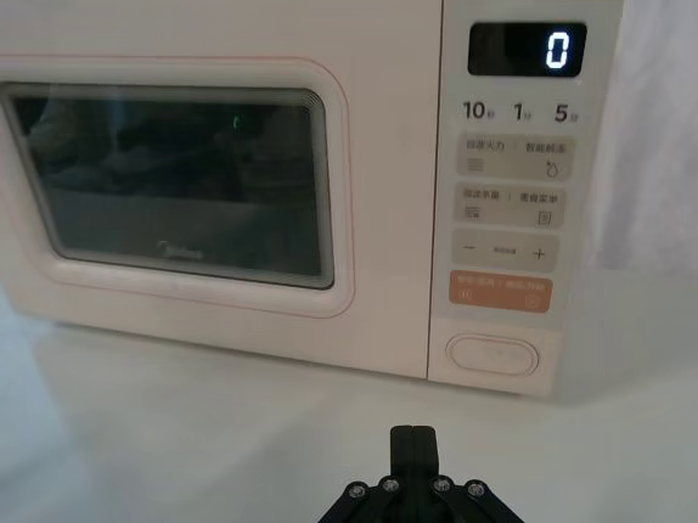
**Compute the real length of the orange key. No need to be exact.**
6 centimetres, roughly.

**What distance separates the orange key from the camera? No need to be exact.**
It's 28 centimetres away.

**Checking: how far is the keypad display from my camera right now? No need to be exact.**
I'd say 22 centimetres.

